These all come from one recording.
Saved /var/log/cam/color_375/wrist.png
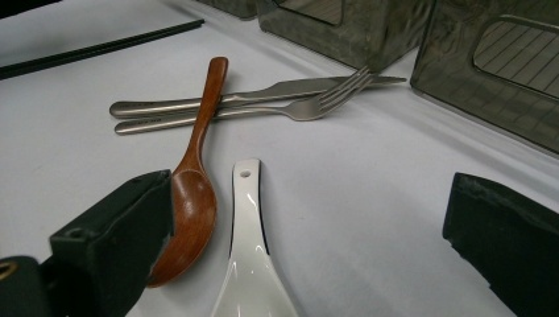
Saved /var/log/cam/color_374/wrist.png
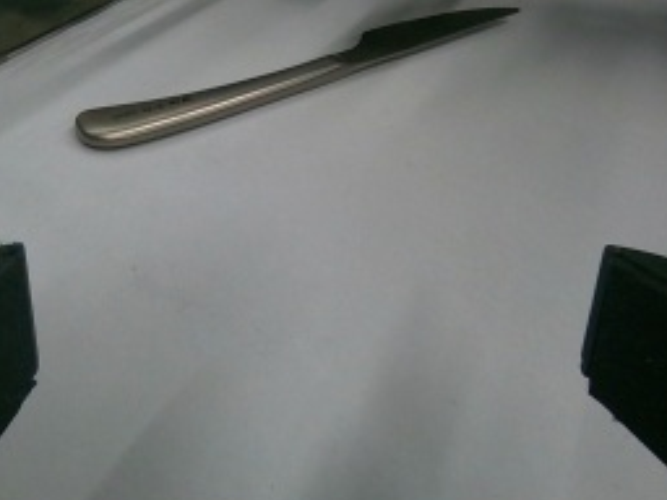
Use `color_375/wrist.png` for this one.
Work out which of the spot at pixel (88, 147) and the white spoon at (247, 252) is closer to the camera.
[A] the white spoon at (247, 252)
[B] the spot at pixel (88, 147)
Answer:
[A]
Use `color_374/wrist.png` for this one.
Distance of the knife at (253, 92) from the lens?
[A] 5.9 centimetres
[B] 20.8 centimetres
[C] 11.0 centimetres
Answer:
[B]
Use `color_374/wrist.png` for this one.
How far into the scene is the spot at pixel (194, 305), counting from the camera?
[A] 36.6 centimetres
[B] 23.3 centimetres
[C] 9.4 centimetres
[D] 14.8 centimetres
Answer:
[D]
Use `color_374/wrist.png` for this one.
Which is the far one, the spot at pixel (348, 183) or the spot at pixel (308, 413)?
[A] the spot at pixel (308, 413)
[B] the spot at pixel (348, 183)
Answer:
[B]
